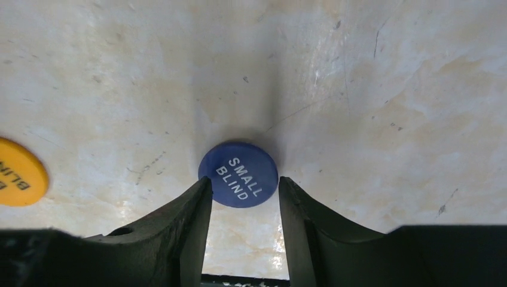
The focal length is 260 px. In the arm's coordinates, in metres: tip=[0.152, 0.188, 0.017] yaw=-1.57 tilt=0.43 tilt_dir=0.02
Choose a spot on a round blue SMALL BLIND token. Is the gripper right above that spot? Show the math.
Round blue SMALL BLIND token: at (238, 167)
Going straight down, the gripper lands at: (246, 180)
Offset right in the picture ≈ -0.005 m
Offset up in the picture ≈ 0.010 m
Picture right, in the arm's axes = (cos(yaw), sin(yaw)) = (cos(-1.57), sin(-1.57)) = (0.001, -1.000)
Picture up, in the arm's axes = (-sin(yaw), cos(yaw)) = (1.000, 0.001)
Move = offset right · picture right + offset up · picture up = -0.005 · (0.001, -1.000) + 0.010 · (1.000, 0.001) = (0.010, 0.005) m
Target = tip + move = (0.152, 0.188) + (0.010, 0.005) = (0.162, 0.193) m
Length of the move = √(0.010² + 0.005²) = 0.011 m
Lined up (within 0.02 m)? 0.011 < 0.02, so yes
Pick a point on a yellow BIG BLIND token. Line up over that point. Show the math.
Yellow BIG BLIND token: at (23, 173)
Going straight down, the gripper lands at: (246, 180)
Offset right in the picture ≈ -0.134 m
Offset up in the picture ≈ 0.000 m
Picture right, in the arm's axes = (cos(yaw), sin(yaw)) = (cos(-1.57), sin(-1.57)) = (0.001, -1.000)
Picture up, in the arm's axes = (-sin(yaw), cos(yaw)) = (1.000, 0.001)
Move = offset right · picture right + offset up · picture up = -0.134 · (0.001, -1.000) + 0.000 · (1.000, 0.001) = (0.000, 0.134) m
Target = tip + move = (0.152, 0.188) + (0.000, 0.134) = (0.152, 0.322) m
Length of the move = √(0.000² + 0.134²) = 0.134 m
Lined up before the move (within 0.02 m)? 0.134 ≥ 0.02, so no
